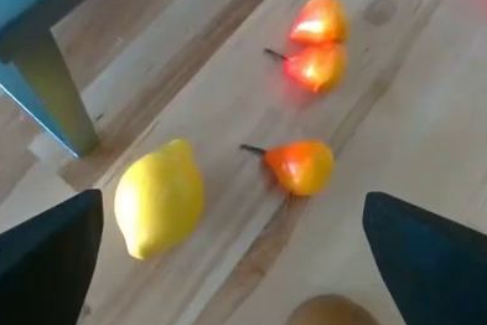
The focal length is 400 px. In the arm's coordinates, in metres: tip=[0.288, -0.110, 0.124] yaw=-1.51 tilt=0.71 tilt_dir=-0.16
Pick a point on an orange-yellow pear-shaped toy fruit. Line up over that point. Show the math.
Orange-yellow pear-shaped toy fruit: at (300, 161)
Spot straight below the gripper: (181, 243)
Error right in the image ~ 0.061 m
Error up in the image ~ 0.041 m
Image right, in the arm's axes = (cos(yaw), sin(yaw)) = (cos(-1.51), sin(-1.51)) = (0.061, -0.998)
Image up, in the arm's axes = (-sin(yaw), cos(yaw)) = (0.998, 0.061)
Move = error right * image right + error up * image up = 0.061 * (0.061, -0.998) + 0.041 * (0.998, 0.061) = (0.045, -0.058) m
Target = tip + move = (0.288, -0.110) + (0.045, -0.058) = (0.333, -0.168) m
Length of the move = sqrt(0.045**2 + (-0.058)**2) = 0.073 m
Lined up to begin with (within 0.02 m)? 0.073 >= 0.02, so no
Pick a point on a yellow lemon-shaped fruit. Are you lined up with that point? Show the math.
Yellow lemon-shaped fruit: at (160, 186)
Spot straight below the gripper: (181, 243)
Error right in the image ~ -0.013 m
Error up in the image ~ 0.024 m
Image right, in the arm's axes = (cos(yaw), sin(yaw)) = (cos(-1.51), sin(-1.51)) = (0.061, -0.998)
Image up, in the arm's axes = (-sin(yaw), cos(yaw)) = (0.998, 0.061)
Move = error right * image right + error up * image up = -0.013 * (0.061, -0.998) + 0.024 * (0.998, 0.061) = (0.023, 0.014) m
Target = tip + move = (0.288, -0.110) + (0.023, 0.014) = (0.311, -0.096) m
Length of the move = sqrt(0.023**2 + 0.014**2) = 0.027 m
Lined up (within 0.02 m)? 0.027 >= 0.02, so no
